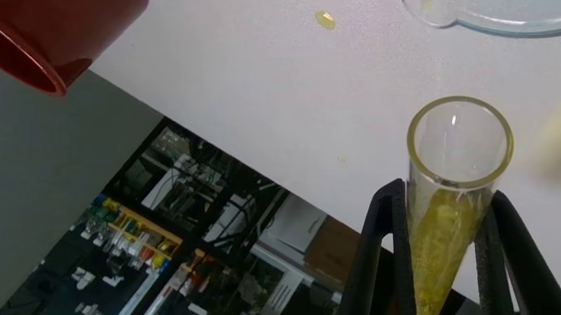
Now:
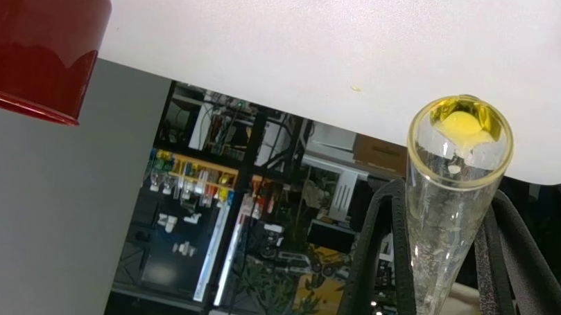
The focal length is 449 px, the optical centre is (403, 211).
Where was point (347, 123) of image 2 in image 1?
[320, 199]
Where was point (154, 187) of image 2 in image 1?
[85, 234]
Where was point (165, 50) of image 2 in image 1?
[170, 79]
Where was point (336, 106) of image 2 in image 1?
[316, 178]
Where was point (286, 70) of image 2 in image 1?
[282, 125]
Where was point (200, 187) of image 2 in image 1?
[135, 248]
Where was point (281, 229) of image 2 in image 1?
[206, 314]
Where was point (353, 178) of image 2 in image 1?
[297, 280]
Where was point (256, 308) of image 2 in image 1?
out of view
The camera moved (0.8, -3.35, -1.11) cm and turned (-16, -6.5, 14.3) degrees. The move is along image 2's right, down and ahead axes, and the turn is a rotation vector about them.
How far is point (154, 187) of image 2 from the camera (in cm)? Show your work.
In image 1: (85, 234)
Lens distortion: small
Without the rotation = (85, 234) rotated by (16, 6.5, -14.3) degrees = (155, 179)
Parallax in y = 179 - 187 = -8 px, too small to triangulate
Depth ≈ 217.4 cm
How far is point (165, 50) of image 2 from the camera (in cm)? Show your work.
In image 1: (170, 79)
Lens distortion: small
Without the rotation = (170, 79) rotated by (16, 6.5, -14.3) degrees = (168, 3)
Parallax in y = 3 - 50 = -47 px
Pixels from centre = 3 - 211 = -208 px
Depth = (focal length * move down - pixels from centre * move ahead) / parallax = (449 * (-3.35) - (-208) * (-1.11)) / (-47) = (-1504.15 - 230.88) / (-47) = -1735.03 / (-47) = 36.9 cm
